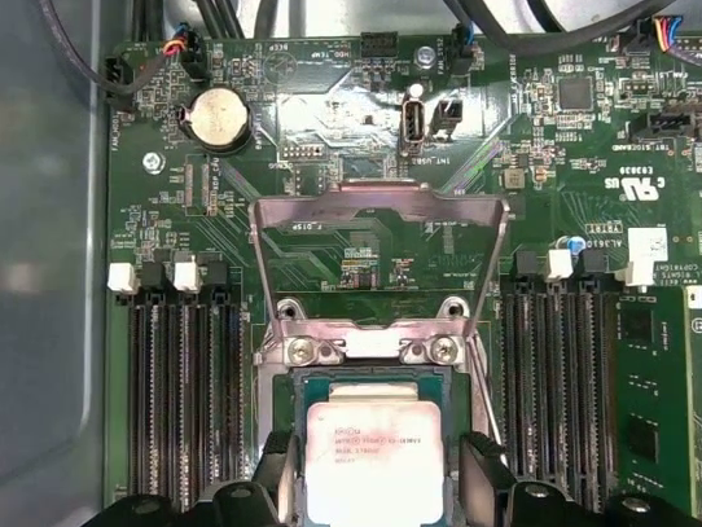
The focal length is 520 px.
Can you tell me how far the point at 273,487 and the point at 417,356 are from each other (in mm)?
67

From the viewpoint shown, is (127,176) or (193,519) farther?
(127,176)

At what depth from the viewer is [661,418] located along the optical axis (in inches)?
5.74

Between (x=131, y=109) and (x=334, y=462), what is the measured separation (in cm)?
13.8

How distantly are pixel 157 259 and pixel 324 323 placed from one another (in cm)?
6.1

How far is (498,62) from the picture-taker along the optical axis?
0.583 feet

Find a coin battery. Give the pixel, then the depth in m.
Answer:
(215, 117), 0.171 m

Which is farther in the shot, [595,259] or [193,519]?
[595,259]

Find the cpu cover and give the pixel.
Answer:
(380, 207)

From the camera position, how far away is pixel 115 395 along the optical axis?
17.1cm

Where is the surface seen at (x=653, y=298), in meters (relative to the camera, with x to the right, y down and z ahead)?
(0.088, 0.010, 0.149)

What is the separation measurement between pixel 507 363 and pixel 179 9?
0.584 feet

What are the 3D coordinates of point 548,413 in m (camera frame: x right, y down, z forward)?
(0.065, 0.049, 0.169)

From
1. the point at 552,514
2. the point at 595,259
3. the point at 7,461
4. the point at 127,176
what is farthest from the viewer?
the point at 127,176

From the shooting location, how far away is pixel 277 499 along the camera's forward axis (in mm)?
117

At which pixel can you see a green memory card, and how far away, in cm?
[648,418], 15.1 cm

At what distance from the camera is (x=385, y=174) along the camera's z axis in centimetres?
17.6

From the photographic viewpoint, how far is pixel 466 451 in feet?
0.461

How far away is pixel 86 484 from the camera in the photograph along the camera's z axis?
165 mm

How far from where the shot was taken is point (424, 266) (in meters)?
0.174
